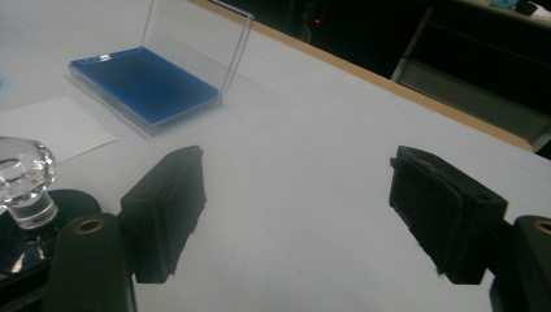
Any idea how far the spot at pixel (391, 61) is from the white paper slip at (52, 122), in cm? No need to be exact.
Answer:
About 168 centimetres.
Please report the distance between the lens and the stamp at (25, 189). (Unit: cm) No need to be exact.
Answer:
Roughly 12 centimetres from the viewpoint.
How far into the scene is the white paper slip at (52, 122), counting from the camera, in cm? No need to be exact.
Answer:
About 24 centimetres.
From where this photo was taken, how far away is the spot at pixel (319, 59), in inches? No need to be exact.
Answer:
Roughly 18 inches.
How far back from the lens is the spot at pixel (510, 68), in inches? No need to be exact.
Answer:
52 inches or so.
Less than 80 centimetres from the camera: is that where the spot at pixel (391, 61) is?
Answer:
no
